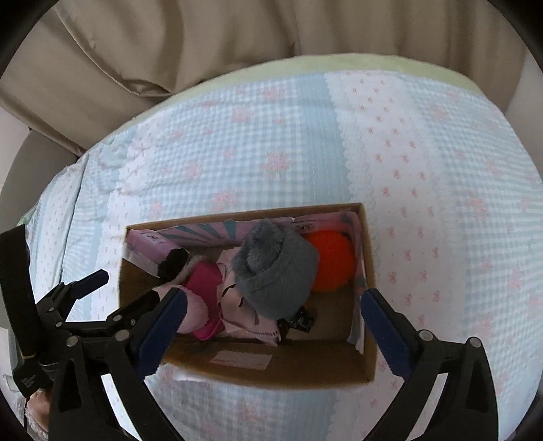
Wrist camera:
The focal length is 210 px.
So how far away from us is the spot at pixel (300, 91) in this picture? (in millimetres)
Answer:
345 mm
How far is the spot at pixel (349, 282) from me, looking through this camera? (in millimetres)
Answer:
231 mm
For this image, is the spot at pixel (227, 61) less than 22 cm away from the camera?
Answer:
no
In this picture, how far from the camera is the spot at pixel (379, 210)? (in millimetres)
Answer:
244 mm
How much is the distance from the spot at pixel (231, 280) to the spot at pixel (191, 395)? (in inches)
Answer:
8.9 in
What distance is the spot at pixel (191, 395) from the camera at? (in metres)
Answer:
0.238 m
